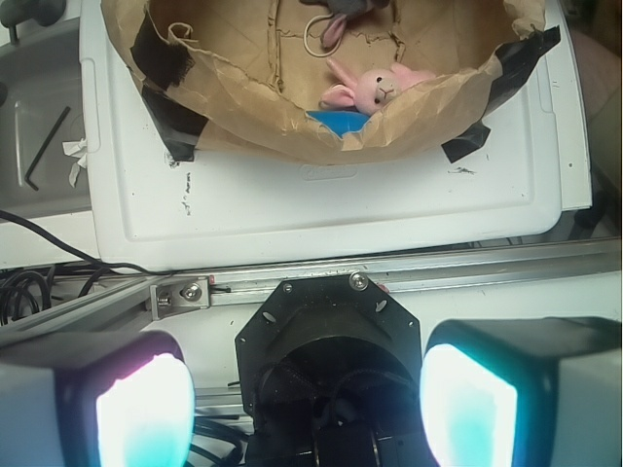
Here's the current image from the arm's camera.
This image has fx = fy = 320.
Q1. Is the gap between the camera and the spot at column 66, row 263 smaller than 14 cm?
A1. No

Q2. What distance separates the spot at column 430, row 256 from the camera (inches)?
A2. About 10.9 in

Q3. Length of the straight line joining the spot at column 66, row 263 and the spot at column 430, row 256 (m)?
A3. About 0.350 m

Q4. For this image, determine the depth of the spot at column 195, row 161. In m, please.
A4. About 0.287 m

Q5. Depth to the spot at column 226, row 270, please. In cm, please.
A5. About 28.6 cm

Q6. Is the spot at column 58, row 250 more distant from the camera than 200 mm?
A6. Yes

